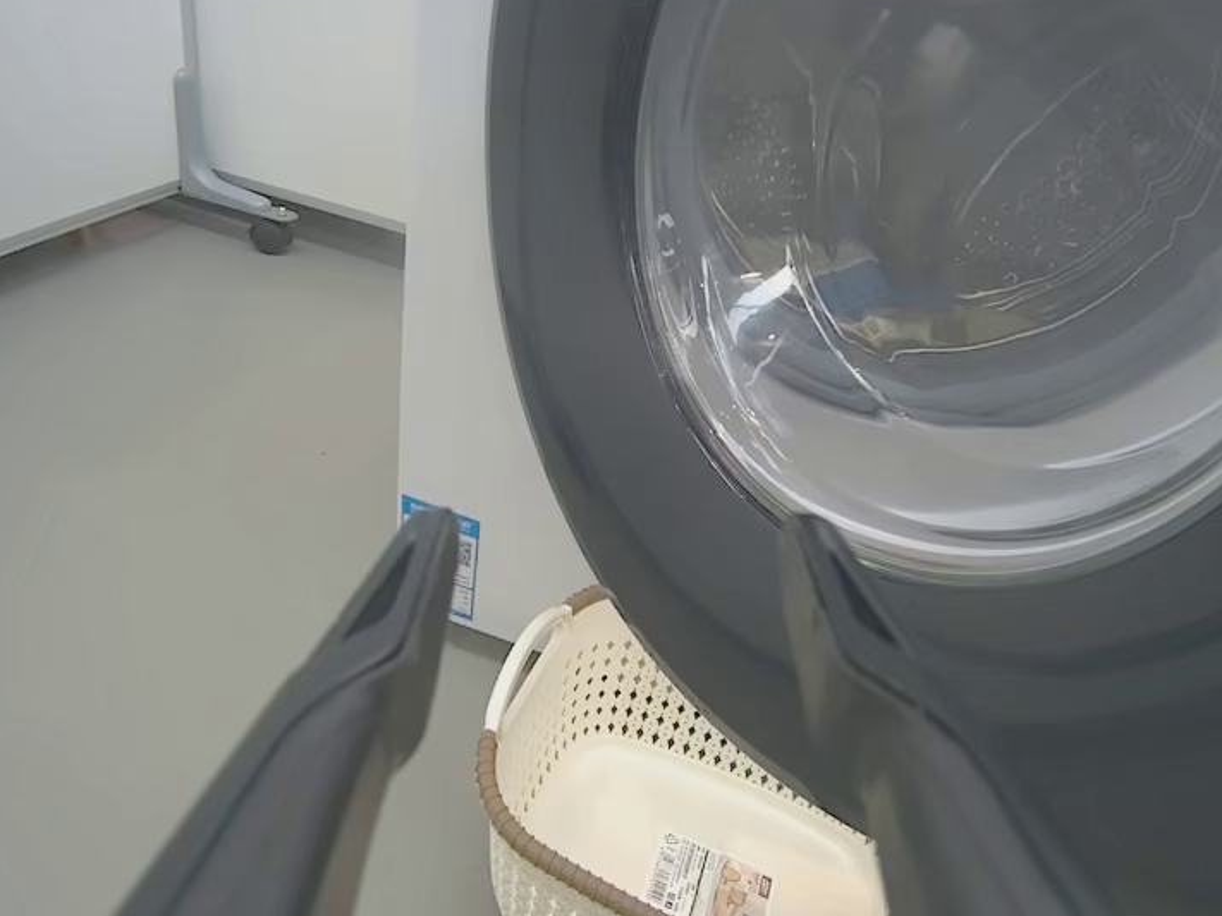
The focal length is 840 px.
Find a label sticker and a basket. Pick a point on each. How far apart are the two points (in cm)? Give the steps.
Label sticker: at (705, 884), depth ~ 55.5 cm
Basket: at (628, 798), depth ~ 60.3 cm
Difference in the image plane ~ 6.2 cm
Depth difference = 60.3 - 55.5 = 4.8 cm
Distance = sqrt(difference in the image plane**2 + depth difference**2) = sqrt(6.2**2 + 4.8**2) = 7.8 cm
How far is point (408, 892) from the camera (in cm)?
53.1
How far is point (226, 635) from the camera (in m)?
0.678
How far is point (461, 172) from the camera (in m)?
0.486
